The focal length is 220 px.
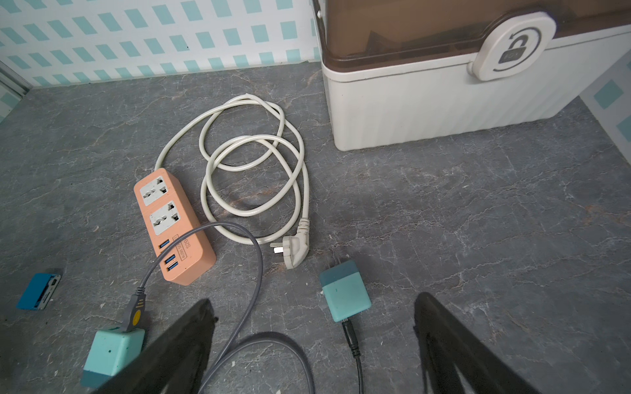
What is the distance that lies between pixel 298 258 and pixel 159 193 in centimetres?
21.5

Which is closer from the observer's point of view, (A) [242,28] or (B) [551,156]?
(B) [551,156]

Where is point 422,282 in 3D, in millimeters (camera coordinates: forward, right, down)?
(242, 123, 94)

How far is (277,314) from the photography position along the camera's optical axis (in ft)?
0.81

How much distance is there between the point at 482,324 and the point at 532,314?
0.160 feet

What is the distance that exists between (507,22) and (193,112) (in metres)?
0.46

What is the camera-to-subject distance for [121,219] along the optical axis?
0.33 meters

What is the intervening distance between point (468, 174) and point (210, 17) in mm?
529

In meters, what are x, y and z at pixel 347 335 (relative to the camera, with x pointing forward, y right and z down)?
(0.216, 0.036, 0.132)

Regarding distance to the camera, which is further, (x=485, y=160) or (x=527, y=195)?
(x=485, y=160)

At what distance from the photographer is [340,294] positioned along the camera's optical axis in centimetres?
22.4

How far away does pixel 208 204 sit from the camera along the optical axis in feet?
1.06

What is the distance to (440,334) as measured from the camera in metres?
0.08

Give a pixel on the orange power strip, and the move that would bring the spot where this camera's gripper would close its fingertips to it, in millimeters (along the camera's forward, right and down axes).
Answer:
(174,222), offset (188, -175, -13)

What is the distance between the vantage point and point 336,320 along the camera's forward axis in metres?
0.22

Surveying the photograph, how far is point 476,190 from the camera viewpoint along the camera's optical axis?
28.4 centimetres

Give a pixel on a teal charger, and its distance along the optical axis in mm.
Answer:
[345,295], 223 mm

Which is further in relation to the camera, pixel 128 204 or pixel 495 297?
pixel 128 204

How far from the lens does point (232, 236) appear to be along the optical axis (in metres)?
0.28
